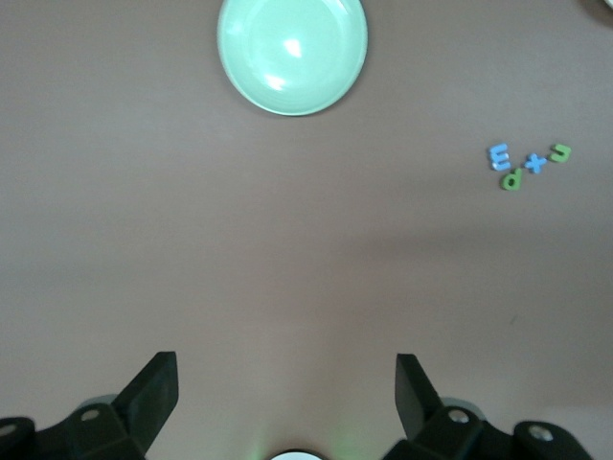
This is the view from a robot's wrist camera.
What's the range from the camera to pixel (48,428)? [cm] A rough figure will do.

11

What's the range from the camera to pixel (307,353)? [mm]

638

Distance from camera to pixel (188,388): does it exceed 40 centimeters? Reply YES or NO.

YES

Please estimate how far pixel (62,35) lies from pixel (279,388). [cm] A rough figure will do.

65

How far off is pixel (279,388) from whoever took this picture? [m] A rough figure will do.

0.66

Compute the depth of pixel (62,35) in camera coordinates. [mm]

532

